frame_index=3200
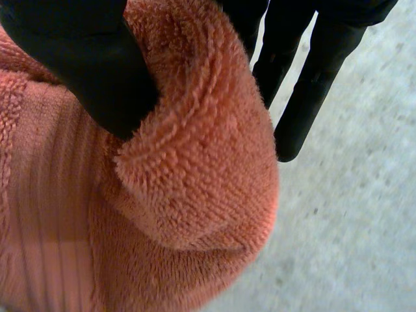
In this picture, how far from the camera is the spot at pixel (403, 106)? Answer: 538 mm
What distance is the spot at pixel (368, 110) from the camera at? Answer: 530 mm
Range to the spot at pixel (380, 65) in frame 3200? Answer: 558 mm
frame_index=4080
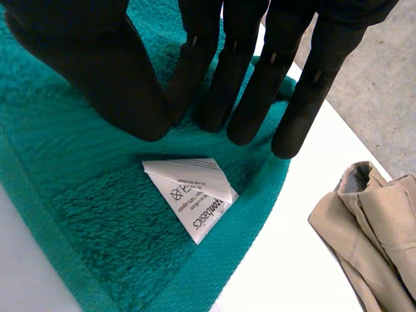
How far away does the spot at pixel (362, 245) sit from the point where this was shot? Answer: 172 mm
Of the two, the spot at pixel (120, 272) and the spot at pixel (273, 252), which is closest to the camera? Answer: the spot at pixel (120, 272)
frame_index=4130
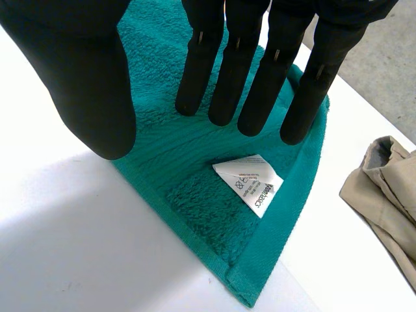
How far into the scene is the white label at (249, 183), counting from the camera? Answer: 170 mm
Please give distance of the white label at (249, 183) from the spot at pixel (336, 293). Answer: 85 mm
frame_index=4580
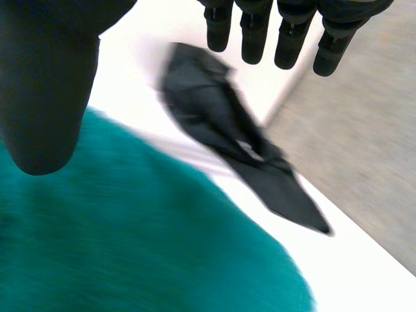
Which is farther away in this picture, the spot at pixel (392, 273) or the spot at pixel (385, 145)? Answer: the spot at pixel (385, 145)
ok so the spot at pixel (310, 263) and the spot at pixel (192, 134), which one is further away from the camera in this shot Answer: the spot at pixel (192, 134)
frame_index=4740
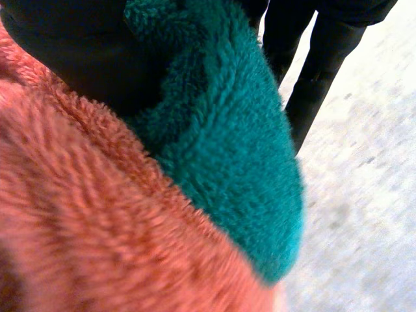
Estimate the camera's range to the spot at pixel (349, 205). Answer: 470 mm
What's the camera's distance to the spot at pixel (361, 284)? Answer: 441 mm
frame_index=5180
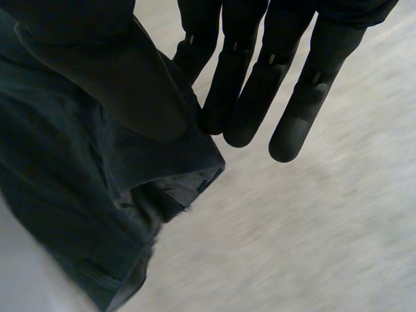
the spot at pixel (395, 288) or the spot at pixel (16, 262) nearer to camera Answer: the spot at pixel (16, 262)
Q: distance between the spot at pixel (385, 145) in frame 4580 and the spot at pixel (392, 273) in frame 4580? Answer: 295 mm
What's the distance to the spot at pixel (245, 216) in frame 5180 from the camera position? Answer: 528 mm
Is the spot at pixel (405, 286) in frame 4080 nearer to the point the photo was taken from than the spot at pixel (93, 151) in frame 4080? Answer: no
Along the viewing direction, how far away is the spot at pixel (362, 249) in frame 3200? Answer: 461 mm
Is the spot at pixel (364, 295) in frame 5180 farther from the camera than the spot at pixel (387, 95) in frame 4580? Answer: no
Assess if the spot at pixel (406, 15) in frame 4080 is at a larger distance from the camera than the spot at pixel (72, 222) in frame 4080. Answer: yes
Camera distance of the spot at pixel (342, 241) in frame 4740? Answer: 460 mm
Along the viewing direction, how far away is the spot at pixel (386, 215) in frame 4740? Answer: 456 mm
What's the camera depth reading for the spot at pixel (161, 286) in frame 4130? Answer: 110 mm
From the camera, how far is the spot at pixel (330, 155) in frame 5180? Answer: 564 mm
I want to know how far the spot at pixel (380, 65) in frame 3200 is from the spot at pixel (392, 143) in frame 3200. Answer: 179 mm
